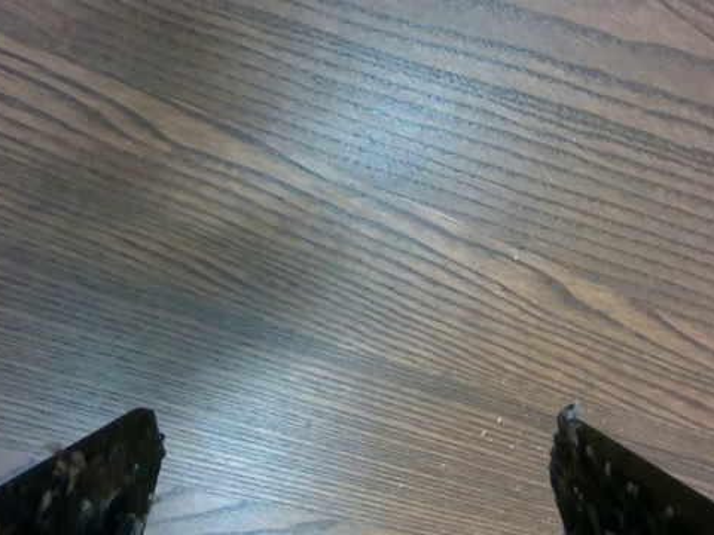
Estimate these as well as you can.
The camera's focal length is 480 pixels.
distance from camera to the point at (439,373) (centimeters): 23.5
camera depth of the point at (377,443) (centimeters): 23.9
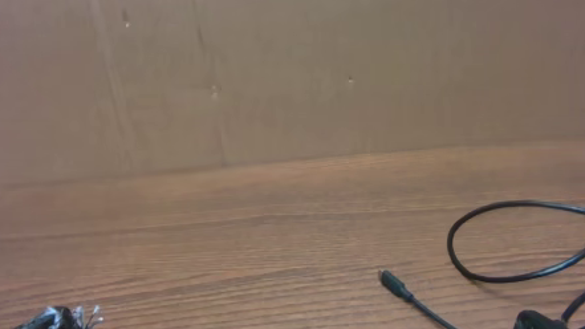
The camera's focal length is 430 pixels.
distance from camera to the point at (320,228) (centimeters): 46.8
camera depth of the point at (552,77) (centimeters): 56.5
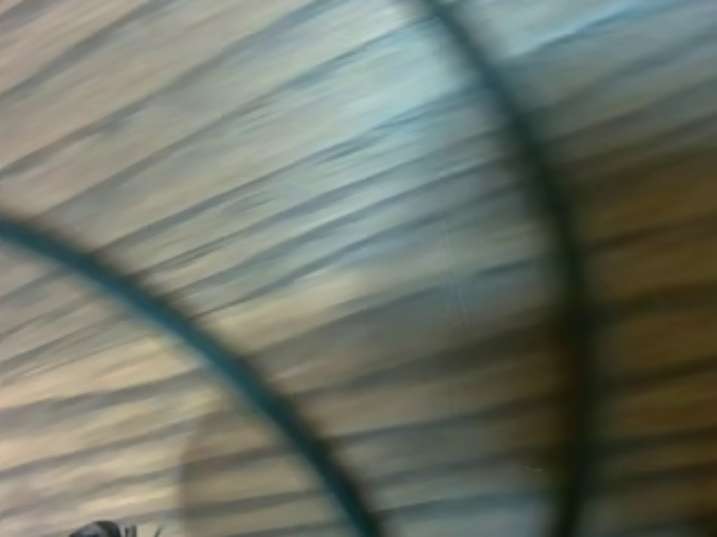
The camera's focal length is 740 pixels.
distance from camera to the point at (629,51) (centimeters): 8.6
camera depth of the point at (235,372) (centimeters): 10.9
